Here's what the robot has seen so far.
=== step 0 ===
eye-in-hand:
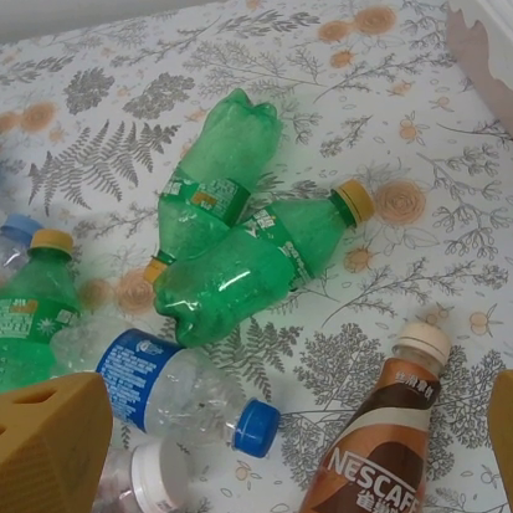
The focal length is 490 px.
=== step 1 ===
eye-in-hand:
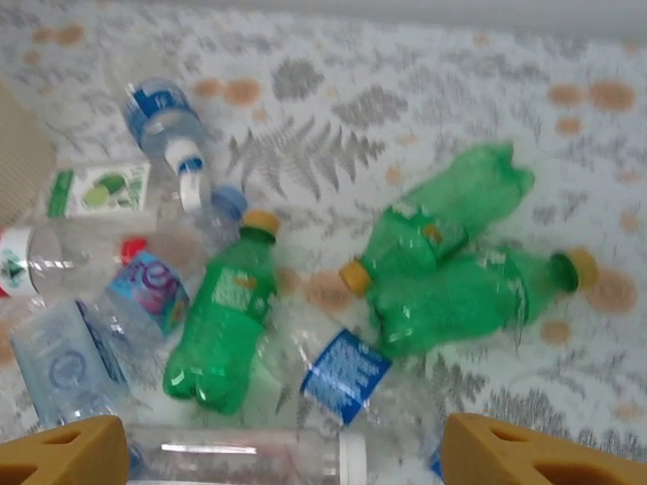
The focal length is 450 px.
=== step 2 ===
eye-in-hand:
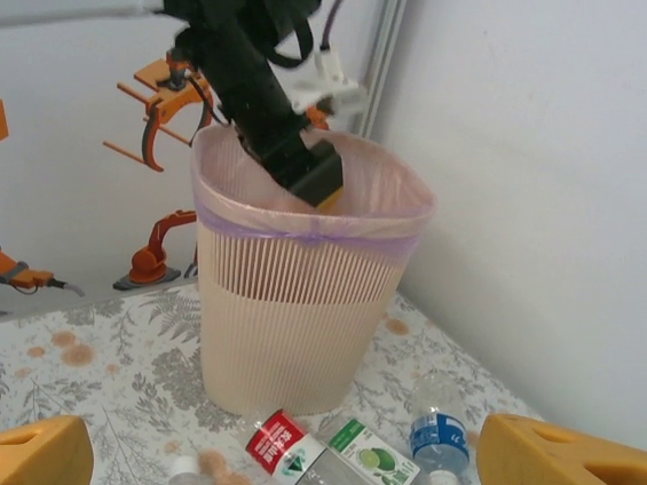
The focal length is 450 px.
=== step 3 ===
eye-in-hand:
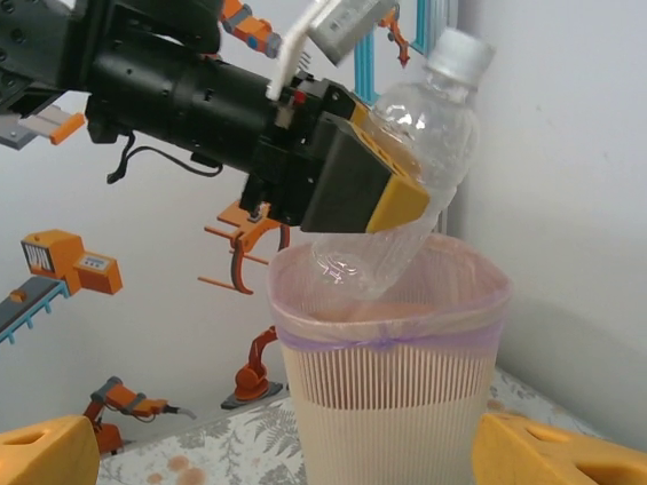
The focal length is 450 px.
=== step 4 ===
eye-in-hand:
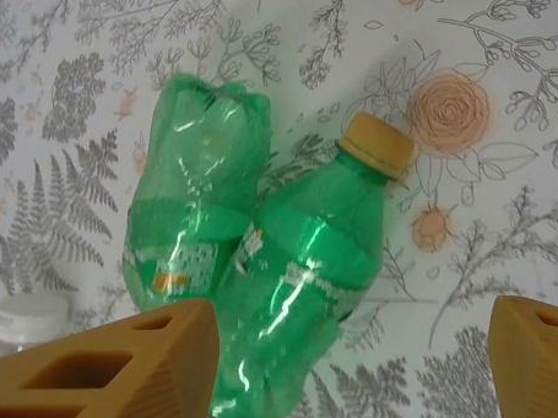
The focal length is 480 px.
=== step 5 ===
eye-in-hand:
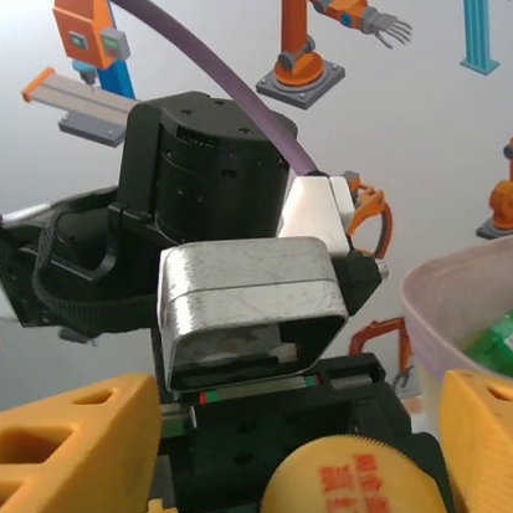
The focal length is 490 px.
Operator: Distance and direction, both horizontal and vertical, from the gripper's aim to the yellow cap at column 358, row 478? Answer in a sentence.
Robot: In the plane at right angles to the fingers, the tool must move to align with the yellow cap at column 358, row 478 by 10 mm right and 7 mm down.
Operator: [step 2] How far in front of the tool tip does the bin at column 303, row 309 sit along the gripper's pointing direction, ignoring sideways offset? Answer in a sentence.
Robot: Projected onto the approach axis, the distance from the fingertips to the bin at column 303, row 309 comes to 323 mm.
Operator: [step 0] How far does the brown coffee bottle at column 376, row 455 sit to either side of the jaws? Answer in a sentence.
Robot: For the fingers to line up with the brown coffee bottle at column 376, row 455, the hand should shift 40 mm right.
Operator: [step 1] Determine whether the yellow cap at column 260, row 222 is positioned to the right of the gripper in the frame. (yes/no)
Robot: no
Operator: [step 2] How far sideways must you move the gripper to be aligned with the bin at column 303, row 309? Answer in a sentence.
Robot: The arm's lateral step to align the jaws with the bin at column 303, row 309 is 22 mm right.
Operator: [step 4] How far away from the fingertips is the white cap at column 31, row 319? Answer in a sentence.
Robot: The distance separating the white cap at column 31, row 319 from the fingertips is 282 mm.
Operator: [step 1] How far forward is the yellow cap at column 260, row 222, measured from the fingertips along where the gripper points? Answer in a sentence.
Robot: The remaining forward travel before the fingers are even with the yellow cap at column 260, row 222 is 276 mm.
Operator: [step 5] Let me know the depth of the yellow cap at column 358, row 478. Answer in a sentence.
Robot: The yellow cap at column 358, row 478 appears at a camera distance of 86 mm.
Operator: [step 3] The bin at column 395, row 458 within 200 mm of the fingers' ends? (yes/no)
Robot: no
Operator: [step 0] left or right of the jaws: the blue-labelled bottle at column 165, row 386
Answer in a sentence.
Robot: Horizontally, the blue-labelled bottle at column 165, row 386 is offset from the gripper to the left.
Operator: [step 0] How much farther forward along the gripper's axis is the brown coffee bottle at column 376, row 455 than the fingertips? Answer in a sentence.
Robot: The fingertips would draw level with the brown coffee bottle at column 376, row 455 after a forward move of 101 mm.
